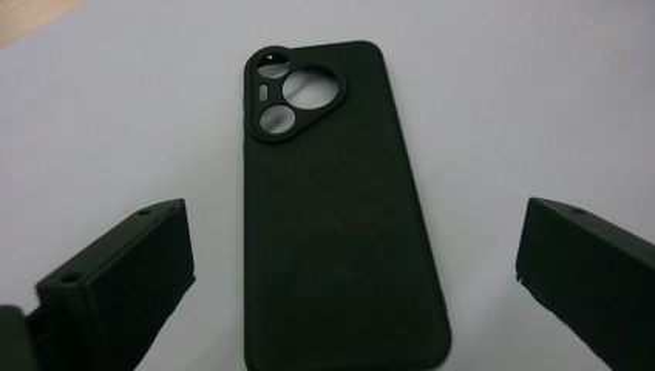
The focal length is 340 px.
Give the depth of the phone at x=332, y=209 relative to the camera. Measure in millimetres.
The phone at x=332, y=209 sits 152 mm from the camera.
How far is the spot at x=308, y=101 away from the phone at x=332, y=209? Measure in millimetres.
Taking depth into account, the spot at x=308, y=101 and the phone at x=332, y=209 are 72 mm apart.
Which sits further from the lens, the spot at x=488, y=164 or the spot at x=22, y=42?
Ranking the spot at x=22, y=42 and the spot at x=488, y=164 by depth, the farther comes out as the spot at x=22, y=42.
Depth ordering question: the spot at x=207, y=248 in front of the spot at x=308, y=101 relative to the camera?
Yes.
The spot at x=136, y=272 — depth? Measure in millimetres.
In this image, the depth of the spot at x=136, y=272 is roughly 68 mm.
